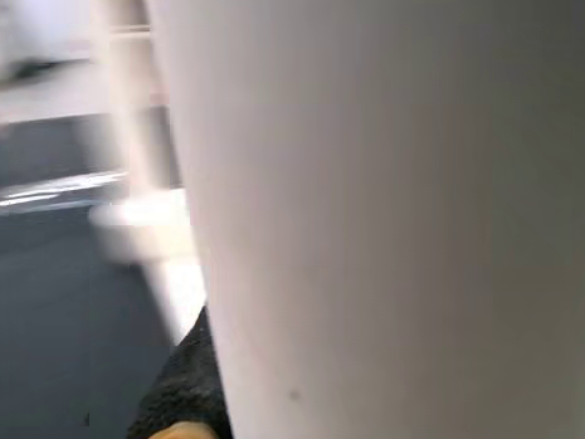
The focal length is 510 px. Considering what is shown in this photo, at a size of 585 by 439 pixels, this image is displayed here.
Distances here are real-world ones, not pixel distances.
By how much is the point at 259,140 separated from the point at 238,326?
22 millimetres

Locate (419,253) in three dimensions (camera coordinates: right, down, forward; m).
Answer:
(0.011, 0.003, 0.045)

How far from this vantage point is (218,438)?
0.211 ft

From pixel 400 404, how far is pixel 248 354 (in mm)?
18

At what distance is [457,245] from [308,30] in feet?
0.071

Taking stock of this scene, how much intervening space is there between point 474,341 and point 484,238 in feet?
0.036

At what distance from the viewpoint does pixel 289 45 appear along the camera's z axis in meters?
0.040

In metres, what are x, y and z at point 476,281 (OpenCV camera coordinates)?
(0.017, 0.006, 0.045)

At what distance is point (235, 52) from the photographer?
0.043m

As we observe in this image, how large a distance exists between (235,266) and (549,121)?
0.032m

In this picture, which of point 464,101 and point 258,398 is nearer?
point 464,101

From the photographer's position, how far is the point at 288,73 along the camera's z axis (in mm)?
41

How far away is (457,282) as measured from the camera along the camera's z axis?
0.149 feet

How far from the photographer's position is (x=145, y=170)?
0.324 m

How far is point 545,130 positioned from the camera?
1.52 inches

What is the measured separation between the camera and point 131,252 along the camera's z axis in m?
0.371

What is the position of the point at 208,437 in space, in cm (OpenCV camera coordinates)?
(-1.0, 2.7, 6.4)

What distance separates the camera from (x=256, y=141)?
0.046m
